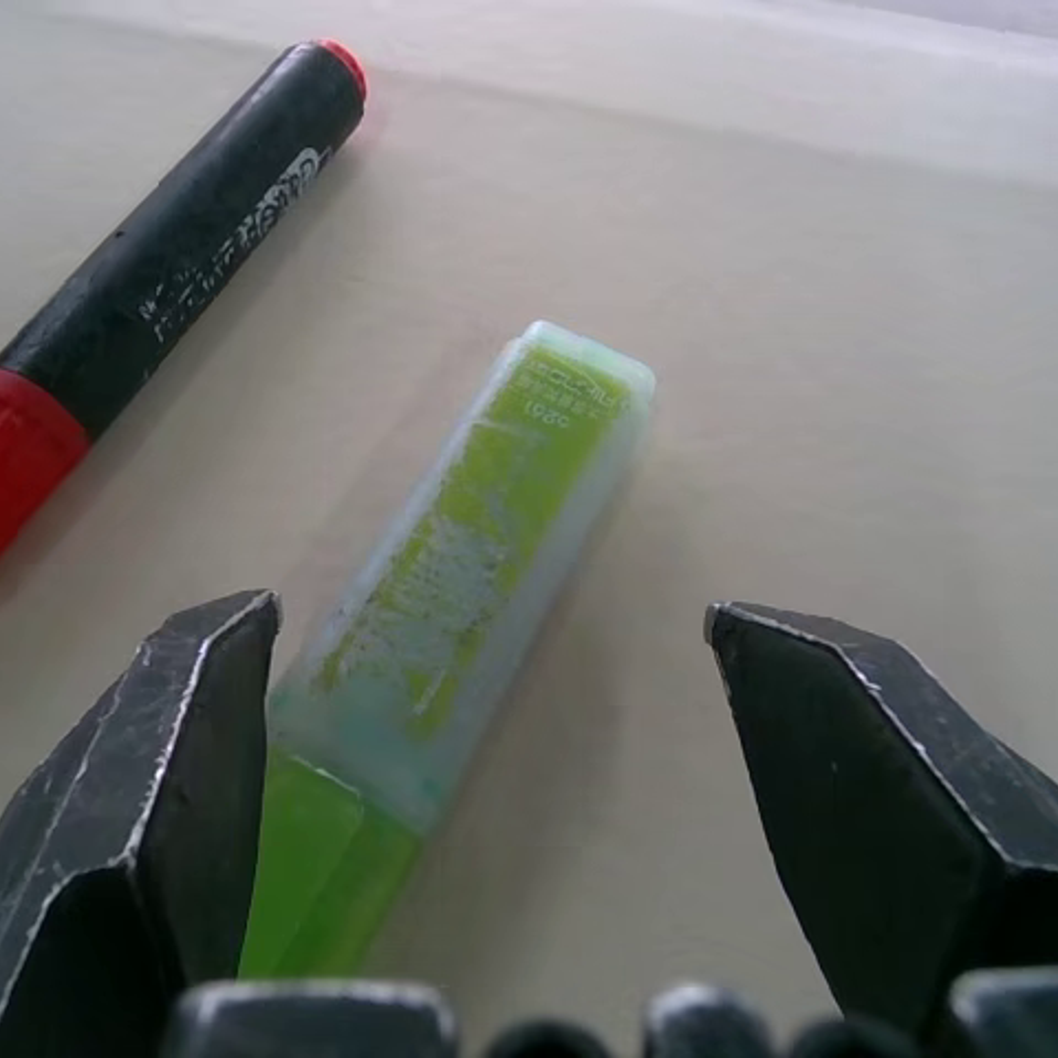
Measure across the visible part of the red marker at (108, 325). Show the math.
True size ~ 1.8 cm
Opposite edges: (65, 287), (156, 367)
Size in the image = sqrt((156 - 65)**2 + (367 - 287)**2) = 121 px
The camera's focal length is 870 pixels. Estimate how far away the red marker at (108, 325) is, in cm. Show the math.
Distance = focal length * true size / size in the image = 870 * 1.8 / 121 = 12.9 cm
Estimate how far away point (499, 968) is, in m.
0.101
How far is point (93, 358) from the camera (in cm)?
13.0
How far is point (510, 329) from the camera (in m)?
0.148
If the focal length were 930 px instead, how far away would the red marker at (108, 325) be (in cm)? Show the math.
Distance = focal length * true size / size in the image = 930 * 1.8 / 121 = 13.8 cm
